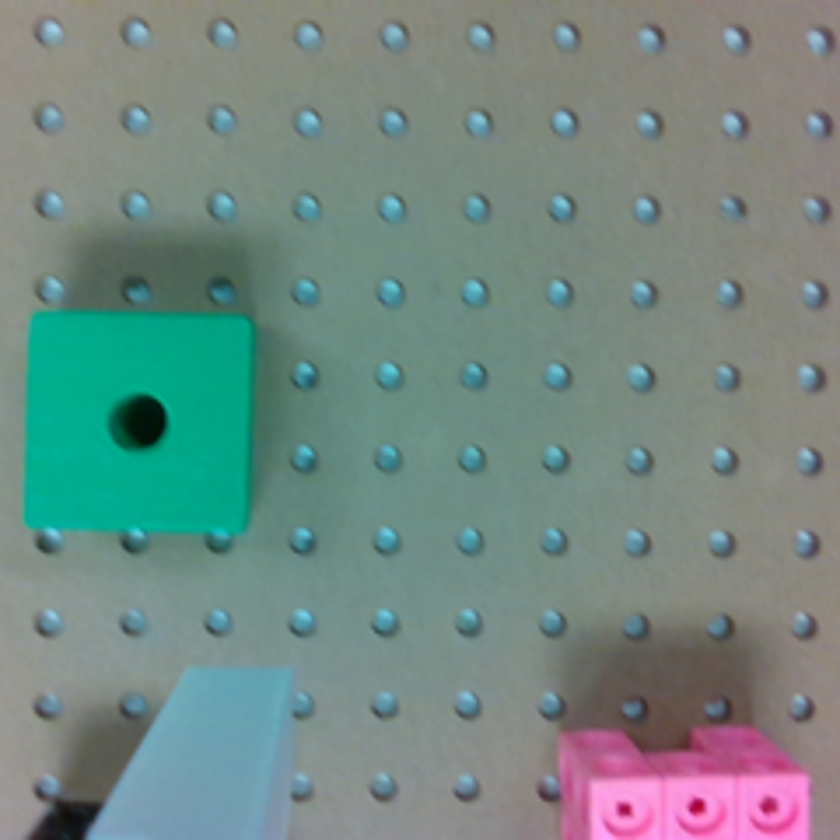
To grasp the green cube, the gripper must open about 60 mm.
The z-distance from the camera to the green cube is 304 mm.
